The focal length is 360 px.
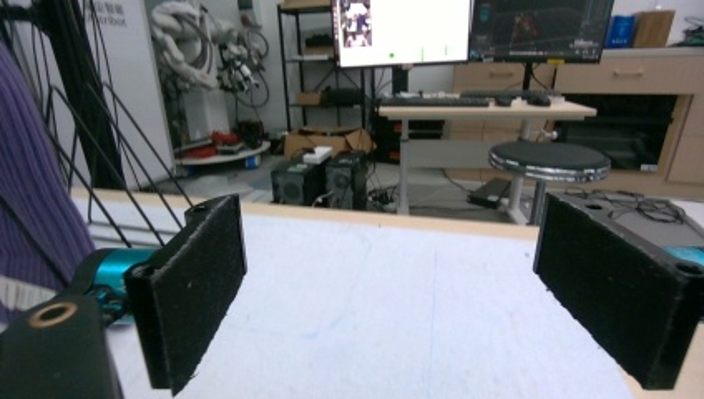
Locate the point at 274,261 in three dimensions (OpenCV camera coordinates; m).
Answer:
(-0.081, 0.066, 0.376)

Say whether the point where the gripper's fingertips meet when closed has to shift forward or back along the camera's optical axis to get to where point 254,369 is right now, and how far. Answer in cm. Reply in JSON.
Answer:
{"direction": "forward", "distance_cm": 13.4}

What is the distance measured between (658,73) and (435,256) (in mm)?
2355

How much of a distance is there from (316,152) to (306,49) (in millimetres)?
1673

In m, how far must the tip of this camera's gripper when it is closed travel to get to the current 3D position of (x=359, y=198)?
1.835

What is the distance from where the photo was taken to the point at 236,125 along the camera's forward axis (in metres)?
3.304

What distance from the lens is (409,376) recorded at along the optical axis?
0.239 meters

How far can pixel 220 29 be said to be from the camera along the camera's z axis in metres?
2.982

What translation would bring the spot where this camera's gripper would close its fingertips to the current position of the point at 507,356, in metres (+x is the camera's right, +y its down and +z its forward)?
(0.100, 0.105, 0.141)

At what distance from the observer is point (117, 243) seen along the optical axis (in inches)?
16.61

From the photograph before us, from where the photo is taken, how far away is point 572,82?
2097 millimetres

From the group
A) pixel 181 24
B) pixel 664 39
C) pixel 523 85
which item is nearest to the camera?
pixel 523 85

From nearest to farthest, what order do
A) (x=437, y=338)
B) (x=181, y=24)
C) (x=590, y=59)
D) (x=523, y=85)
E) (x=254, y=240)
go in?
(x=437, y=338), (x=254, y=240), (x=590, y=59), (x=523, y=85), (x=181, y=24)

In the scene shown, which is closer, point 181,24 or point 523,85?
point 523,85

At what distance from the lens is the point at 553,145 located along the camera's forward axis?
1.128 meters

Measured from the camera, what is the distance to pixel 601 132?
223.4 cm

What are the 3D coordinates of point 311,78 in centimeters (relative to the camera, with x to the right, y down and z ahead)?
(-38.4, -111.4, 336.6)

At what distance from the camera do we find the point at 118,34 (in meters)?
2.010

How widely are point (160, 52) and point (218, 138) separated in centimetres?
72.0

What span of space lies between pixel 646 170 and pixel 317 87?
101.57 inches

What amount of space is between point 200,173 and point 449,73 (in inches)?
84.40

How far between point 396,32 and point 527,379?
1628 mm

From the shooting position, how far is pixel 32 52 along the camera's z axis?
1397mm

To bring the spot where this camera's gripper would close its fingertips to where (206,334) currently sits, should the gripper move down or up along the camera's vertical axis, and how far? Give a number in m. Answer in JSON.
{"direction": "down", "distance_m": 0.024}

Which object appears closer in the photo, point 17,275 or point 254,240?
point 17,275

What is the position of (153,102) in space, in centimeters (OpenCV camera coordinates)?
(-125.7, -60.7, 226.8)
